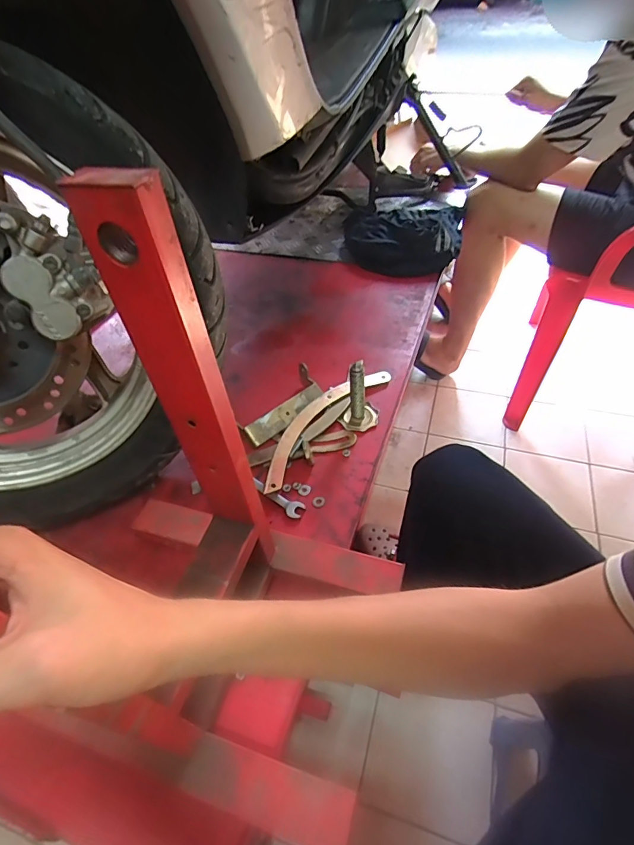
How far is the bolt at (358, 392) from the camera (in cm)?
57.1
